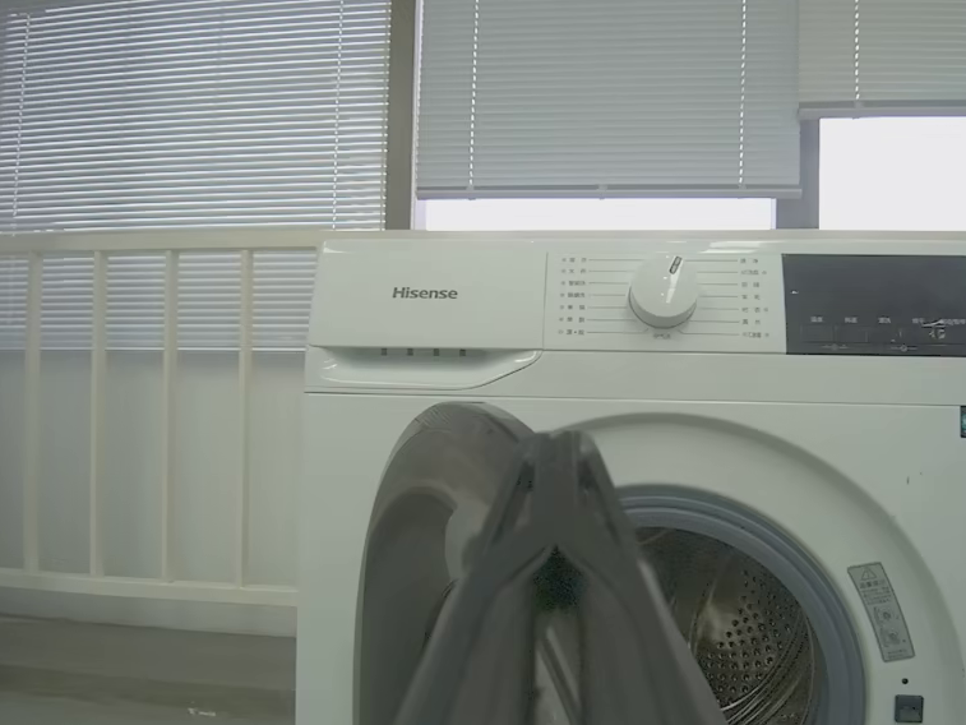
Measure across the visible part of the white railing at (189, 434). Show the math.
Physical size ≈ 85.0 cm
Endpoints: (185, 232), (194, 600)
Size in the image = √((194 − 185)² + (600 − 232)²) = 368 px
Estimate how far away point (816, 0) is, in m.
1.516
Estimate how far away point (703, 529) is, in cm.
50.1
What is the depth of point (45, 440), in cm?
147.1
